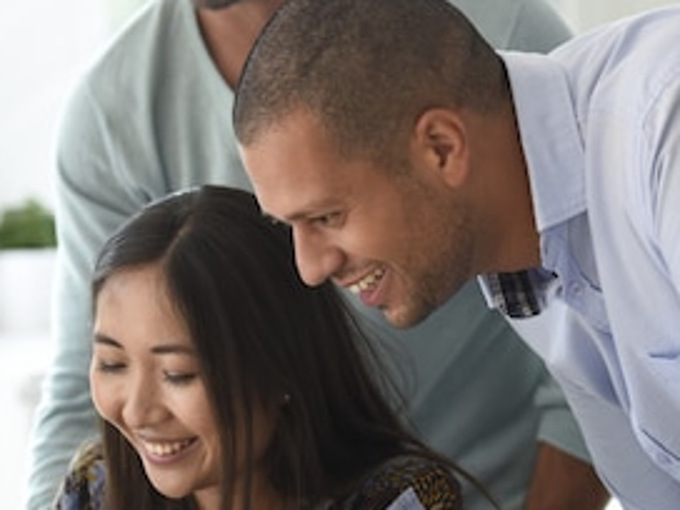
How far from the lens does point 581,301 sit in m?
1.60

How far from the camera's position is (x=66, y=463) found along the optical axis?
7.21 feet

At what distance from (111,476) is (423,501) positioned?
1.01 ft

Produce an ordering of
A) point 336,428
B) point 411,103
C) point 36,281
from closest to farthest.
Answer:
point 411,103 < point 336,428 < point 36,281

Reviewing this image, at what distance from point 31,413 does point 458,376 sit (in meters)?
1.44

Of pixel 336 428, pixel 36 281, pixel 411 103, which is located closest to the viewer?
pixel 411 103

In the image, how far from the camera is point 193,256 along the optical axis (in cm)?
190

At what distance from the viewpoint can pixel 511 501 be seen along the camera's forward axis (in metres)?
2.19

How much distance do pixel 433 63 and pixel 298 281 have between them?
46cm

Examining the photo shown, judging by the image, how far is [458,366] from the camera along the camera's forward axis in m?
2.18

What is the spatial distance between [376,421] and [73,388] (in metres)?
0.42

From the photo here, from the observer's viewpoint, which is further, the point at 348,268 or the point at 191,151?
the point at 191,151

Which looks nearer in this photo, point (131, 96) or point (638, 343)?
point (638, 343)

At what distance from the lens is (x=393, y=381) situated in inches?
82.8

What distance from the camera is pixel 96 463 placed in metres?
1.99

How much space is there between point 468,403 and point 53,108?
7.28ft

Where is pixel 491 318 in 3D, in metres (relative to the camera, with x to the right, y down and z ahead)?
(0.16, 0.07, 2.18)

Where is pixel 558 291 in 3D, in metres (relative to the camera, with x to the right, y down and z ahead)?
(0.17, 0.03, 1.62)

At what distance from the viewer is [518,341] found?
2.22m

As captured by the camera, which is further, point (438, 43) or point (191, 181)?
point (191, 181)

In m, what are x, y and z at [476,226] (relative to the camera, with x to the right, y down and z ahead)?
(0.10, -0.02, 1.55)

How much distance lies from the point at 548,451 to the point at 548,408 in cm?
5

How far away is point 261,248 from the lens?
1.93 meters
